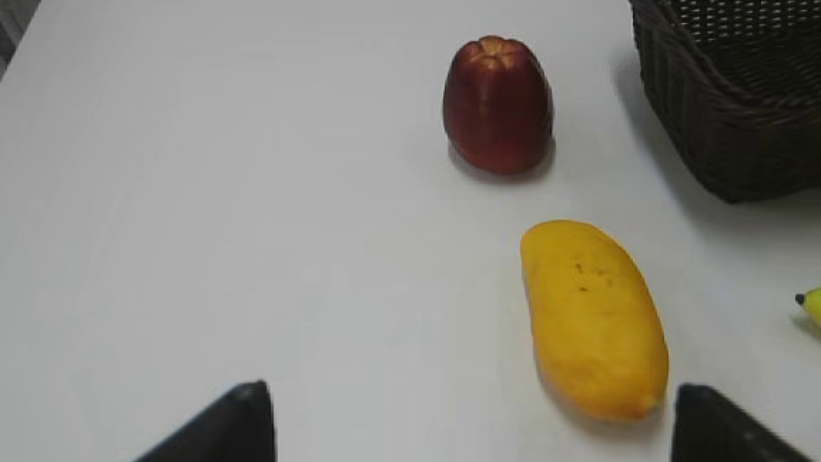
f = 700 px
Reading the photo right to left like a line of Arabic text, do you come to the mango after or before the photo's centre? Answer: Before.
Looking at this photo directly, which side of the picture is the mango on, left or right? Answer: Right.
